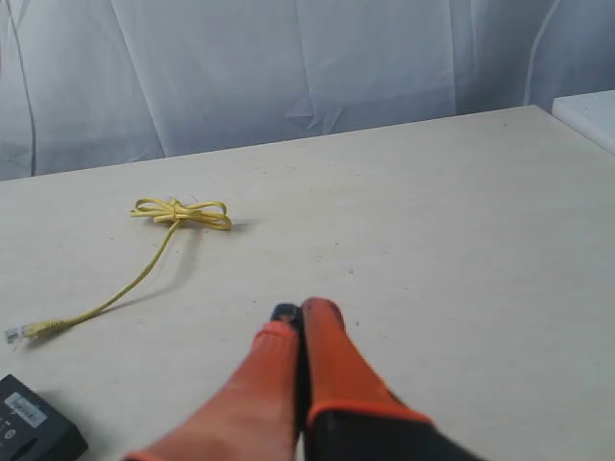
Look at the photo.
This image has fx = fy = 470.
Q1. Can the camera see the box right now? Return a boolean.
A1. true

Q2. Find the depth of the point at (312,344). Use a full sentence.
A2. In this image, the depth of the point at (312,344) is roughly 3.7 in.

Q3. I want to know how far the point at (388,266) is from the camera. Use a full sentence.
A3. By my estimate, the point at (388,266) is 16.8 in from the camera.

